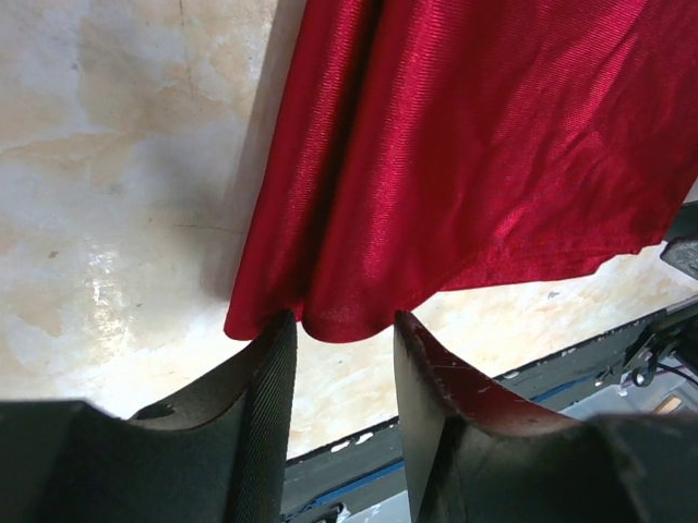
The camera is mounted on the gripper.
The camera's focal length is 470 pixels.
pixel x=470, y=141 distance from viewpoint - 0.152 m
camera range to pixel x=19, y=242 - 0.105 m
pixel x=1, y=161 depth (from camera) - 0.093 m
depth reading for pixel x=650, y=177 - 0.232 m
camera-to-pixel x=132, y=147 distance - 0.104 m
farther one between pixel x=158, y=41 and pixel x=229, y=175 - pixel x=229, y=175
